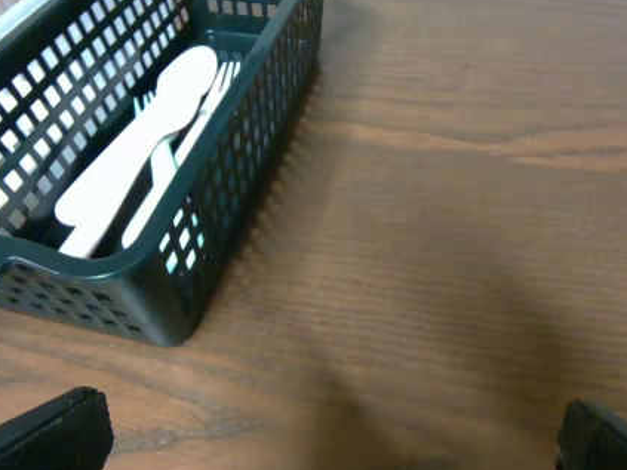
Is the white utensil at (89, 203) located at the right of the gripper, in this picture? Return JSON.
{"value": false}
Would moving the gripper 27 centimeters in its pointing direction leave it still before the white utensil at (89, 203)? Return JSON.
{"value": false}
